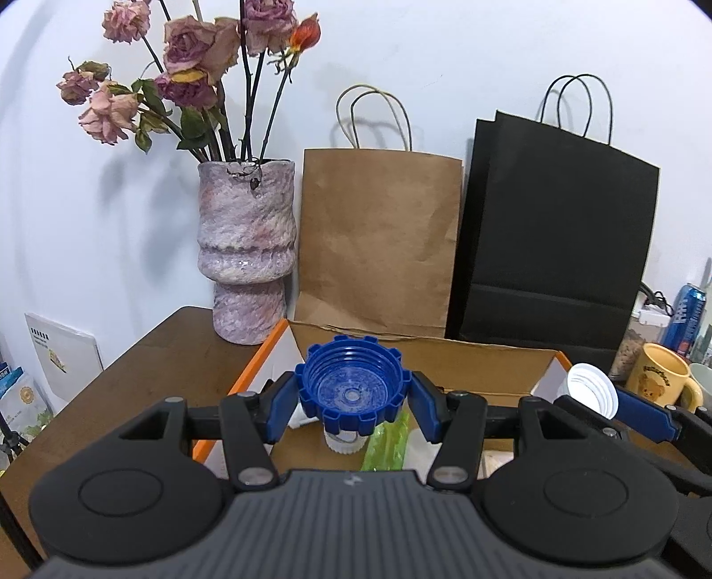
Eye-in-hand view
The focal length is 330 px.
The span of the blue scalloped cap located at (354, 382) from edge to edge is 5 cm.
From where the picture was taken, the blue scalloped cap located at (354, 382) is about 15 cm away.
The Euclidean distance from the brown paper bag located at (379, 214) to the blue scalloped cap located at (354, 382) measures 28 cm.
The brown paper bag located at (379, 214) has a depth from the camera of 40 cm.
